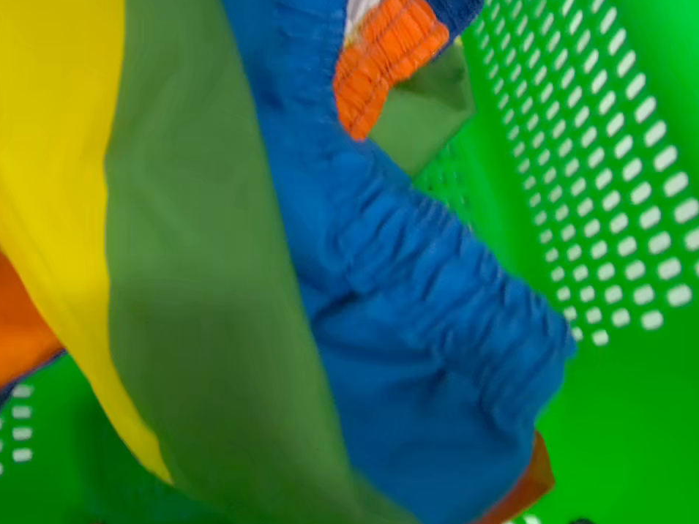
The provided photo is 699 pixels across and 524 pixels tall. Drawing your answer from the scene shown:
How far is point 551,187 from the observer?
0.190m

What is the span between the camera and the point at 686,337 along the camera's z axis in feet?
0.492

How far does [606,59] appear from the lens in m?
0.166

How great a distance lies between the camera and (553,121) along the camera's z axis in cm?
18.7

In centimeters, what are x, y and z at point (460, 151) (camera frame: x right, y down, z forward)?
(4.9, -4.6, 22.2)

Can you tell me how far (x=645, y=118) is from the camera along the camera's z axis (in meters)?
0.157

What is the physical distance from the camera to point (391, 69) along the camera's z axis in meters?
0.146

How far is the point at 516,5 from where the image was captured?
7.74 inches

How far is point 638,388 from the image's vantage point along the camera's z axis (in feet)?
0.534

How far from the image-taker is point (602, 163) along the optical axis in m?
0.171

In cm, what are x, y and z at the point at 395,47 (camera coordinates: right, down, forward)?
(1.3, -5.9, 14.5)
